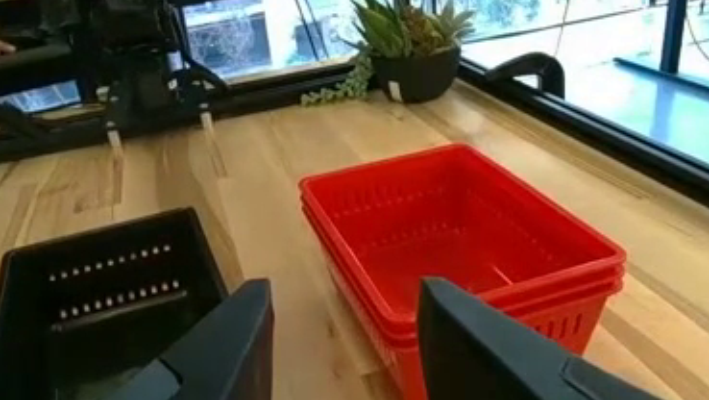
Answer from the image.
> How much farther forward along the tool axis is the red basket at x=423, y=214 than the fingertips?
I'd say 0.291 metres.
> Robot, how far are your fingertips from the black basket at x=102, y=293?
I estimate 0.305 metres.
